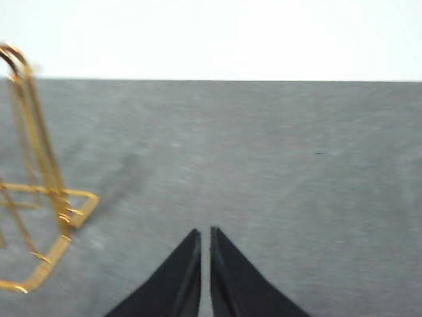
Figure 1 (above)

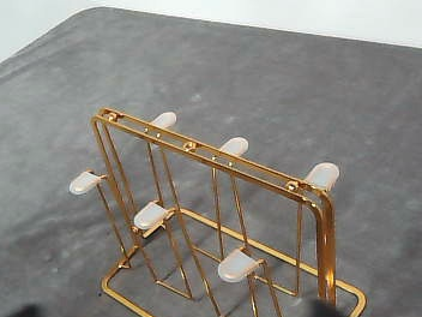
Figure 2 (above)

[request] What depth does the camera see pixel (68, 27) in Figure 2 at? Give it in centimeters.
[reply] Depth: 104.7 centimetres.
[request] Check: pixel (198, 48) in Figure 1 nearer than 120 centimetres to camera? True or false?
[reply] true
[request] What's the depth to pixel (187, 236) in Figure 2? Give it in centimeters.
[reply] 55.2 centimetres.
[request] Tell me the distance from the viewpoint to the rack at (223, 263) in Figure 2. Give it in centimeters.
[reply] 34.2 centimetres or so.
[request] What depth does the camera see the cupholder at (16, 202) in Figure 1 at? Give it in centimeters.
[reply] Around 38.2 centimetres.
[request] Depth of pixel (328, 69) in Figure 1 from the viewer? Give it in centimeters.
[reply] Close to 68.7 centimetres.
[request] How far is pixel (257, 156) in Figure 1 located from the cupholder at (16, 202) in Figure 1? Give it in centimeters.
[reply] I'd say 28.2 centimetres.
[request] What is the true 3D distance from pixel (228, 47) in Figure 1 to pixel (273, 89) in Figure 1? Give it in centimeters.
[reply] The distance is about 12.4 centimetres.
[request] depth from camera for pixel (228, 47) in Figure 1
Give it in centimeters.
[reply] Approximately 69.3 centimetres.
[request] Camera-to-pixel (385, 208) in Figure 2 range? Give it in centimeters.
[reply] 55.1 centimetres.
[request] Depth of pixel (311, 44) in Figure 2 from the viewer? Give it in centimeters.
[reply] Looks like 82.3 centimetres.
